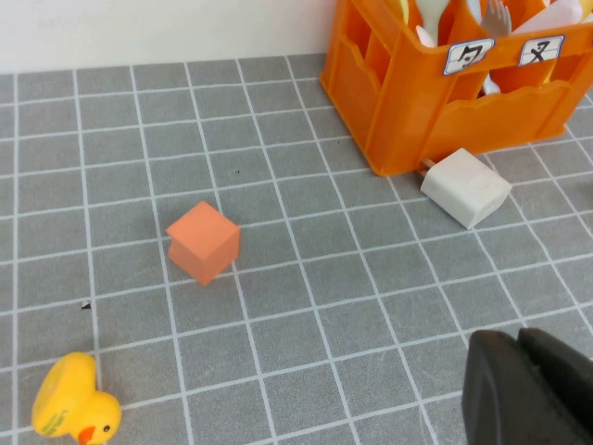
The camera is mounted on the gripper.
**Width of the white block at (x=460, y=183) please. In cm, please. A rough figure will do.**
6 cm

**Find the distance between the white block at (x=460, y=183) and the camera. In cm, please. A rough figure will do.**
45 cm

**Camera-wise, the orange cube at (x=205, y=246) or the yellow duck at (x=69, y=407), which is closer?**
the yellow duck

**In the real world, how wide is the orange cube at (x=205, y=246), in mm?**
49 mm

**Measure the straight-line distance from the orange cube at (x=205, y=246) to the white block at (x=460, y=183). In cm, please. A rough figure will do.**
21 cm

